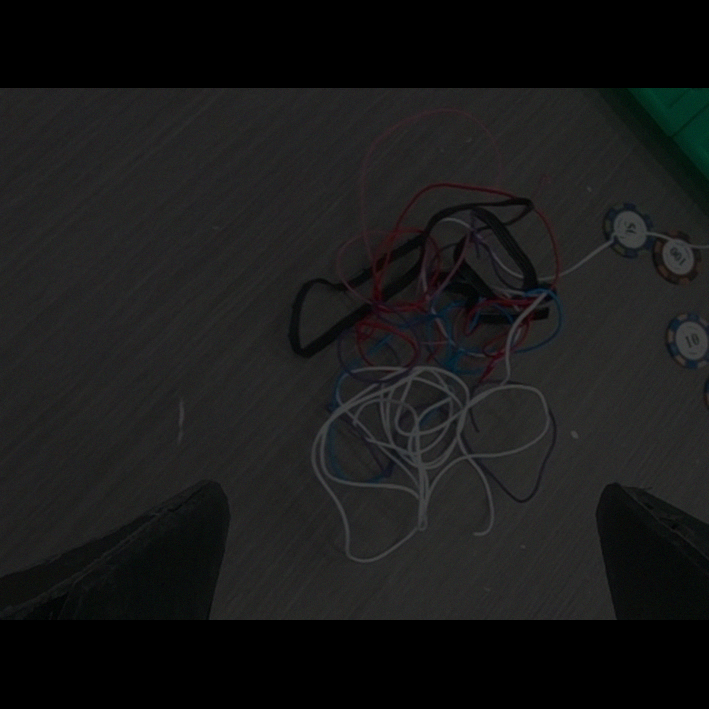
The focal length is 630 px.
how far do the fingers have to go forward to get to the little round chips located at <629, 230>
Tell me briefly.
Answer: 30.5 centimeters forward.
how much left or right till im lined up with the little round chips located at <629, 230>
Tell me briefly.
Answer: Looks like 14.2 centimeters to the right.
